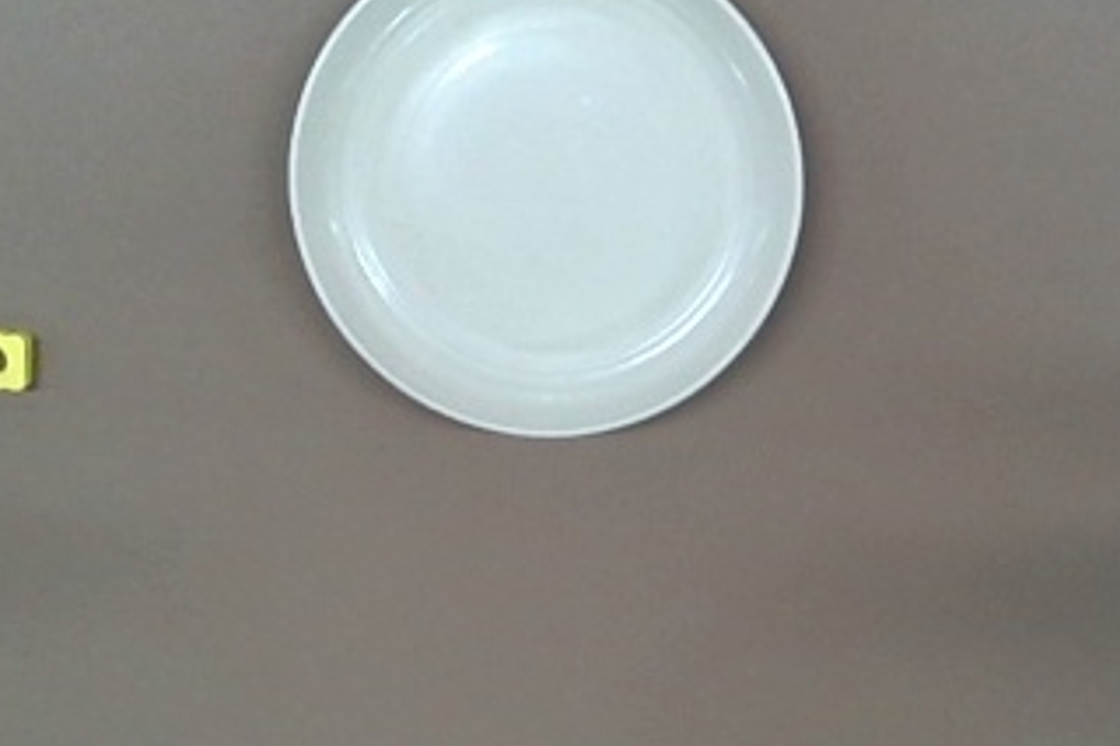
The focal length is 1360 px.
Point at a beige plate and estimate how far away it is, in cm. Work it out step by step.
Position in the image: (544, 180)
Edges: (288, 180), (803, 180)
Size in pixels = 803 - 288 = 515 px
Physical size ≈ 19.9 cm
Distance = focal length × physical size / size in pixels = 1360 × 19.9 / 515 = 52.6 cm
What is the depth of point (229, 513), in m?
0.580
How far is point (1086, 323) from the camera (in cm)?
55.9
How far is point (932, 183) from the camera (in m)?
0.547
